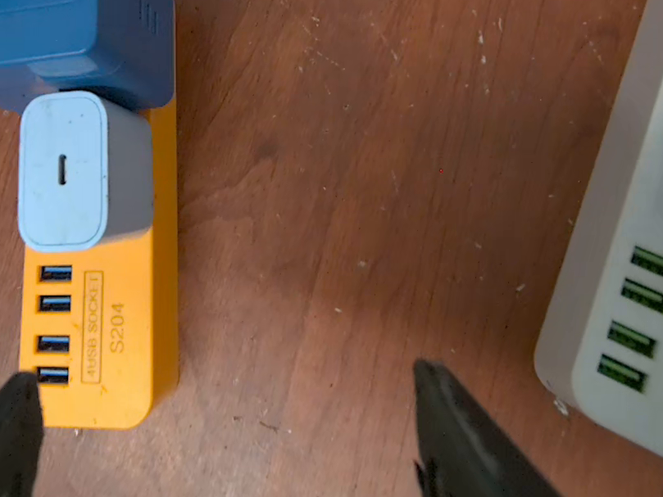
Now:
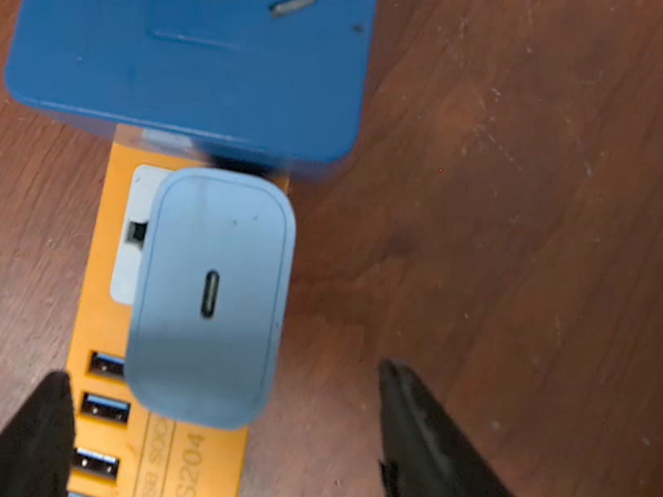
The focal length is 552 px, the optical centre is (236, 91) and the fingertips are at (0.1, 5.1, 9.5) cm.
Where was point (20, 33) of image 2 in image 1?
out of view
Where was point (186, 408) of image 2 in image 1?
[59, 242]
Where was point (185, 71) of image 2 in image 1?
[3, 33]
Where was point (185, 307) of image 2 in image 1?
[49, 182]
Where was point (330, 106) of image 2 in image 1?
[82, 27]
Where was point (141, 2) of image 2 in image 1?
out of view
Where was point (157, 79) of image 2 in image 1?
out of view
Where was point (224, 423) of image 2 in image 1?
[81, 244]
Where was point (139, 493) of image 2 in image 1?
[86, 355]
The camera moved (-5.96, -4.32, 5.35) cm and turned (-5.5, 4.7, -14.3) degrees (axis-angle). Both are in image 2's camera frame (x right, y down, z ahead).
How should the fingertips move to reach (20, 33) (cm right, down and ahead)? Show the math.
In image 1: out of view, so can't triangulate
Depth by eye ≈ 9.6 cm
Right of the camera = (x - centre x) * depth / focal length = (20 - 236) * 9.6 / 552 = -3.8 cm
Down from the camera = (y - centre y) * depth / focal length = (33 - 91) * 9.6 / 552 = -1.0 cm
From the fingertips = (right, down, depth) - fingertips = (-3.8, -1.0, 9.6) - (0.1, 5.1, 9.5) = (-3.9, -6.1, 0.1) cm
Between the fingers? no
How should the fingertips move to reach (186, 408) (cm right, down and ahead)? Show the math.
In image 1: (59, 242)
Lens distortion: small
Corrected for the turn = (59, 242) rotated by (5.5, -4.7, 14.3) degrees = (-14, 136)
Parallax in y = 136 - 408 = -272 px
Pixels from centre = 136 - 91 = 45 px
Depth = (focal length * move down - pixels from centre * move ahead) / parallax = (552 * (-4.32) - 45 * 5.35) / (-272) = (-2384.64 - 240.75) / (-272) = -2625.39 / (-272) = 9.7 cm
Right of the camera ≈ -0.9 cm
Down from the camera ≈ 5.2 cm
From the fingertips = (right, down, depth) - fingertips = (-0.9, 5.2, 9.7) - (0.1, 5.1, 9.5) = (-1.0, 0.1, 0.2) cm
Between the fingers? yes
